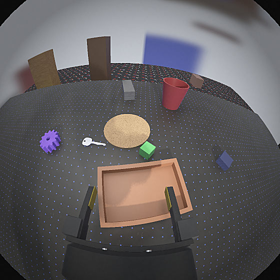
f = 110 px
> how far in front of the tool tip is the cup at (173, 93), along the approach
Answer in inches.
8.0
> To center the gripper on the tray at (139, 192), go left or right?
right
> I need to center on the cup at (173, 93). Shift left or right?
right
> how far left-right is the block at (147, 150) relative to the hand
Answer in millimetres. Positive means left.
-27
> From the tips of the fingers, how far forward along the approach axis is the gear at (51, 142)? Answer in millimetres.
84
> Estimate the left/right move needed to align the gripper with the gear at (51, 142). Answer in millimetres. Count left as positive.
+176
